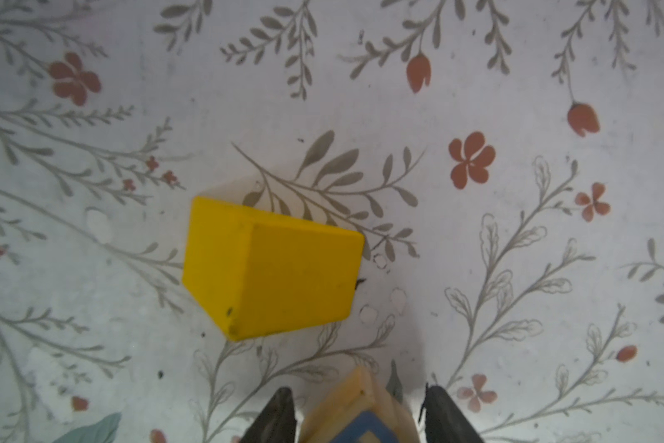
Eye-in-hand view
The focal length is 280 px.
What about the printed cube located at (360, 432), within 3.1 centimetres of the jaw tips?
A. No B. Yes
B.
